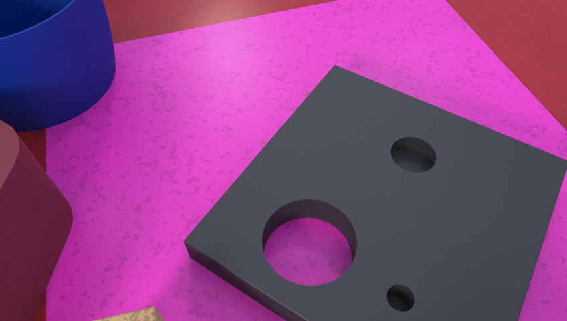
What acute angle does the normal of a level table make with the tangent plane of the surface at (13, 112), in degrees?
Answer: 8
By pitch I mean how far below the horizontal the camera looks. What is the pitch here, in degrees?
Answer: 53
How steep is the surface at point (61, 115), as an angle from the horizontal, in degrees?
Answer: 77
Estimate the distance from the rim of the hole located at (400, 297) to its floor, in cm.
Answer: 1.7
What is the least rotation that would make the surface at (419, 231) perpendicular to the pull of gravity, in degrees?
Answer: 0
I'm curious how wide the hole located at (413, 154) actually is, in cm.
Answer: 2.8
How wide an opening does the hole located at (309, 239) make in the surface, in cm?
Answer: 5.2
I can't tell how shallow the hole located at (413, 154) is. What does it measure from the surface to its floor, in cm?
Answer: 1.2
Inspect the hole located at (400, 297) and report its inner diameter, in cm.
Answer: 1.4
